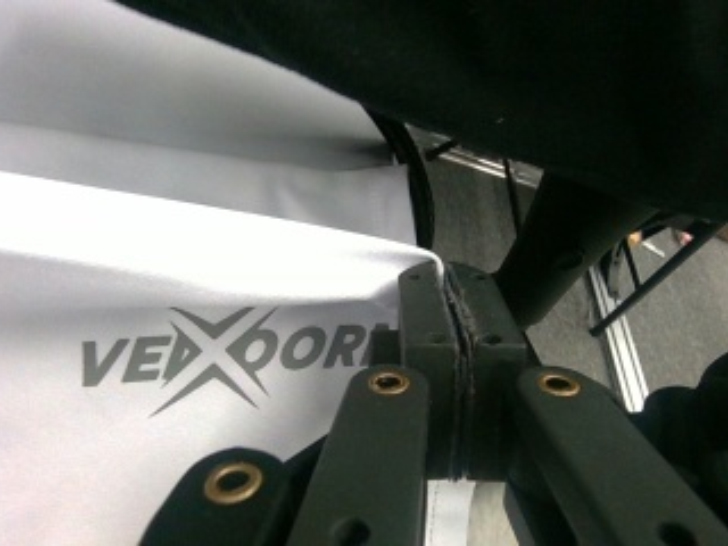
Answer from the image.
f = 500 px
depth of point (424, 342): 8 centimeters
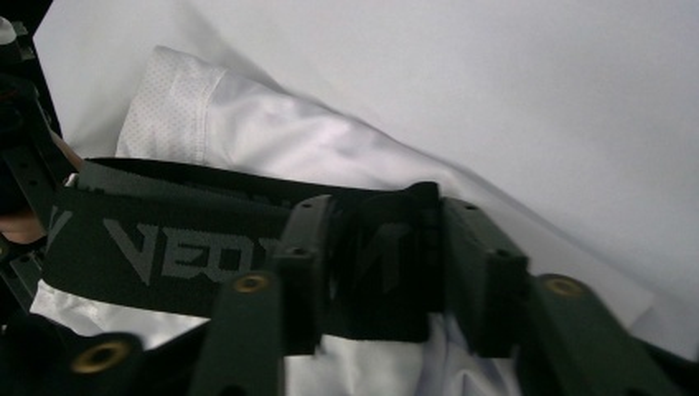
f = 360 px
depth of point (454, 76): 13 centimeters
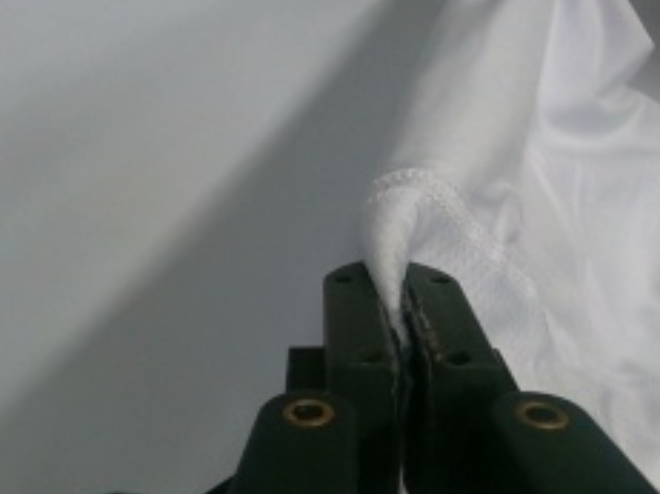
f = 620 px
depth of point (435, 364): 8 centimeters
